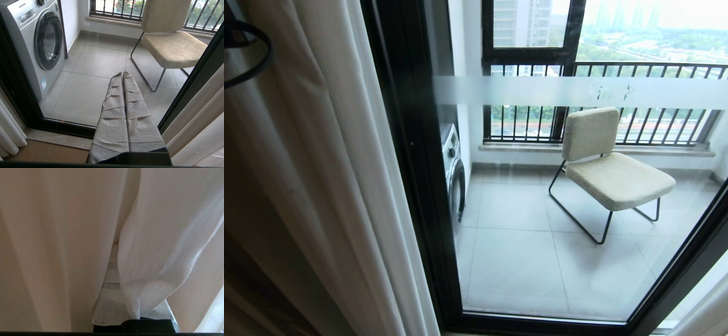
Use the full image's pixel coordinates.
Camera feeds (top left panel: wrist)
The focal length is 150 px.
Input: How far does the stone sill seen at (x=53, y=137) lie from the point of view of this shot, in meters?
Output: It's about 1.022 meters away.
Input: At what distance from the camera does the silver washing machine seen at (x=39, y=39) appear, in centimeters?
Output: Around 93.6 centimeters.
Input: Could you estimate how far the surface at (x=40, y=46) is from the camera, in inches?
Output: It's about 37.6 inches away.
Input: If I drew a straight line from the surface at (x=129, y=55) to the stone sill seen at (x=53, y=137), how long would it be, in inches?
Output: 44.3 inches
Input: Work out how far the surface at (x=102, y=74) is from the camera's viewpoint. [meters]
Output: Looks like 1.441 meters.
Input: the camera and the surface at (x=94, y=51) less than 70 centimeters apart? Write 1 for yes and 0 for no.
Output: 0
